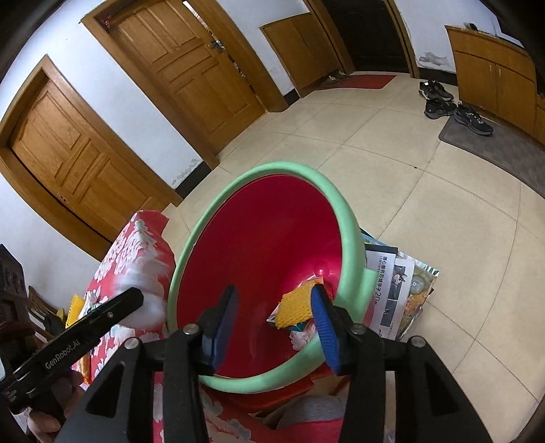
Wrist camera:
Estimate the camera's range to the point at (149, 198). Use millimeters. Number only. 1692
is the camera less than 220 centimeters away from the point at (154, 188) yes
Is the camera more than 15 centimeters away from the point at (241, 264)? yes
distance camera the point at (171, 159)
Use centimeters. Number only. 147.4
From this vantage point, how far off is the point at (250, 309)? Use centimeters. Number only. 35.7
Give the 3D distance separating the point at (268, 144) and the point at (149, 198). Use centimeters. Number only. 118.8
